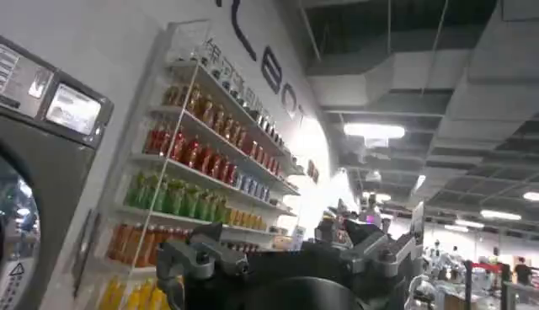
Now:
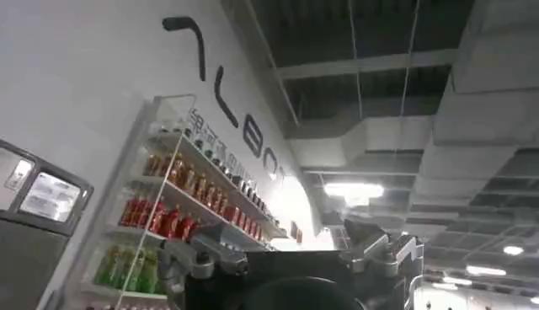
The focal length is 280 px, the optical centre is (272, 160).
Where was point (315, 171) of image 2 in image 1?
[335, 110]
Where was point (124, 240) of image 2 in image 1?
[148, 166]
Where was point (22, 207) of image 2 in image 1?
[47, 116]
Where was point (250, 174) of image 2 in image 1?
[268, 110]
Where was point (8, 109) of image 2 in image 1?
[24, 31]
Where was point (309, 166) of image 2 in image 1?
[329, 105]
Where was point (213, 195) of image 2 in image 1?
[231, 128]
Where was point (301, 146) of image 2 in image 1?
[322, 83]
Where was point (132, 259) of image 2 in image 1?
[156, 184]
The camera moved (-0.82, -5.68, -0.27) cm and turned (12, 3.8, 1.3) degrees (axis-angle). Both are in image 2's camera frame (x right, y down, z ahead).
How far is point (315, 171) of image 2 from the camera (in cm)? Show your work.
Same point in image 1: (335, 110)
Lens distortion: small
Corrected for the turn = (335, 110) rotated by (-12, -3.8, -1.3) degrees = (314, 168)
Parallax in y = 168 − 171 = -3 px, too small to triangulate
Depth ≈ 611.2 cm
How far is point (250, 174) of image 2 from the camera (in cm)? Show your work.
Same point in image 1: (268, 110)
Lens distortion: small
Corrected for the turn = (268, 110) rotated by (-12, -3.8, -1.3) degrees = (249, 169)
Parallax in y = 169 − 174 = -5 px, too small to triangulate
Depth ≈ 377.0 cm
